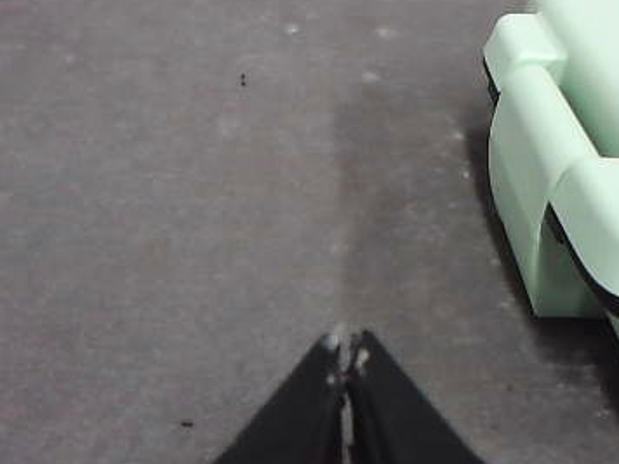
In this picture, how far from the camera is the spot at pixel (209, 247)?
Estimated at 33.1 centimetres.
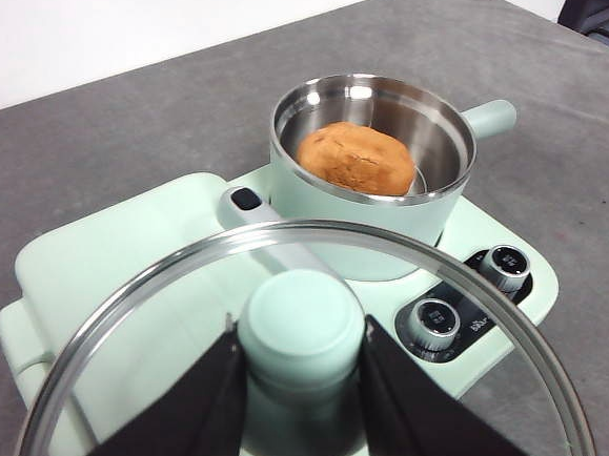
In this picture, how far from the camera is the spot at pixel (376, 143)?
Estimated at 36.1 centimetres.
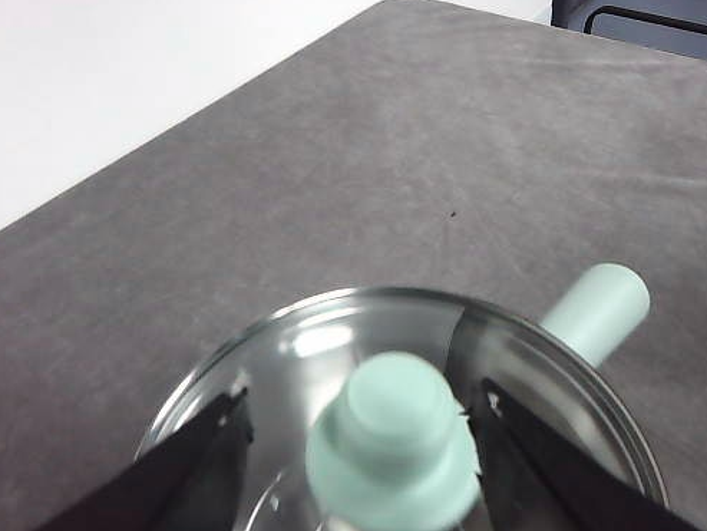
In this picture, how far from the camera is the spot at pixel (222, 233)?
Estimated at 50.3 centimetres.
